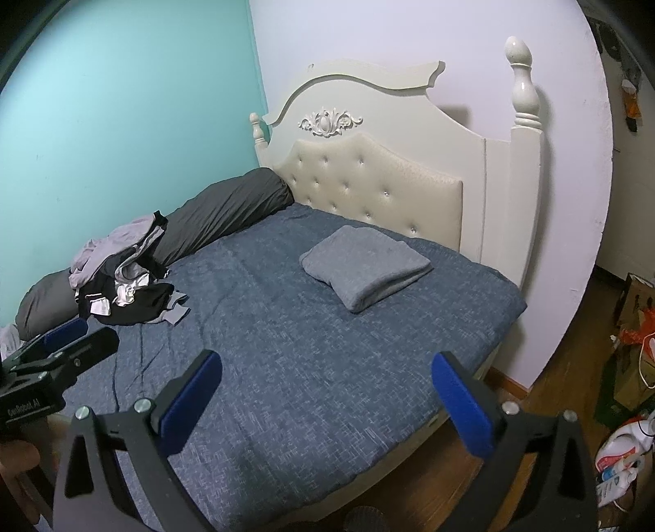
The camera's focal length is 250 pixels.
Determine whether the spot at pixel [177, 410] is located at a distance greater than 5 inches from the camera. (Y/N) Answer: N
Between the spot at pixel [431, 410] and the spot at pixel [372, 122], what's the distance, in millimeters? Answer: 752 millimeters
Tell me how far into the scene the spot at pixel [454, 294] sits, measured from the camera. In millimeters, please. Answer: 508 millimeters
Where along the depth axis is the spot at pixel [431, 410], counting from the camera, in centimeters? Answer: 34.5 centimeters
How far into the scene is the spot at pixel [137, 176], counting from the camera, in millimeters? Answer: 1036 millimeters
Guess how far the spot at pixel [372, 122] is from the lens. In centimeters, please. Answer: 64.2 centimeters
